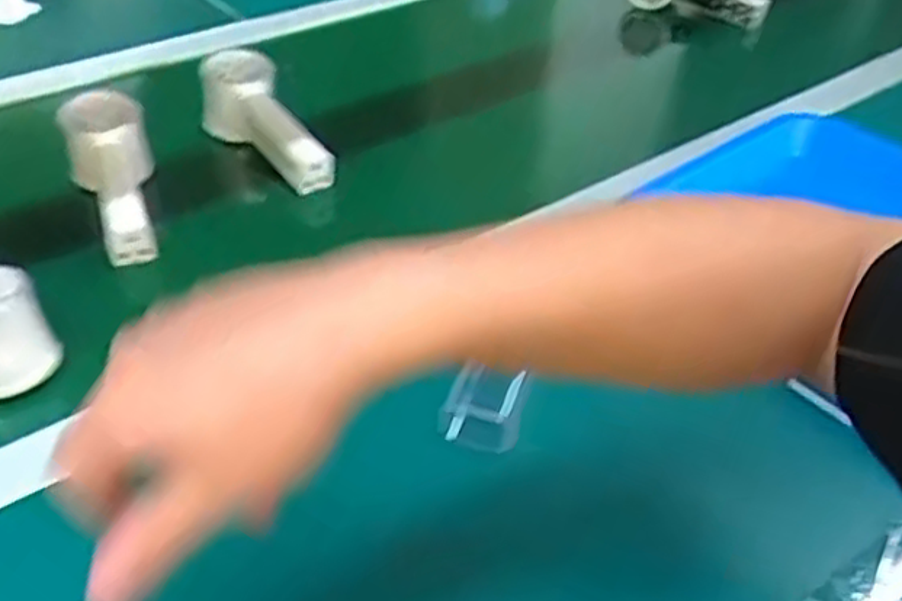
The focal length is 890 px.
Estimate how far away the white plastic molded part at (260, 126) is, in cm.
73.3
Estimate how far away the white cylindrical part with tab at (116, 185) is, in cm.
65.6
